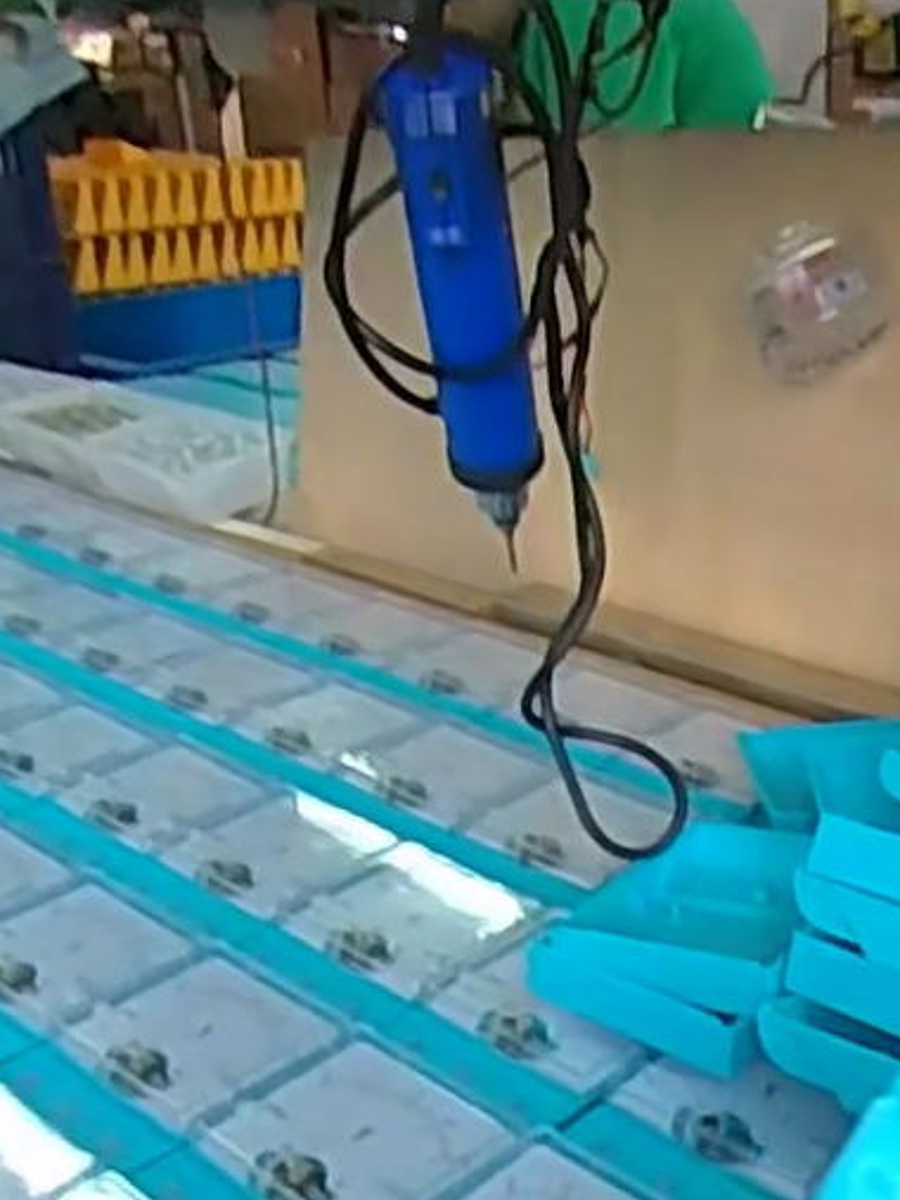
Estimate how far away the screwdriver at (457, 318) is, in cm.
65.4
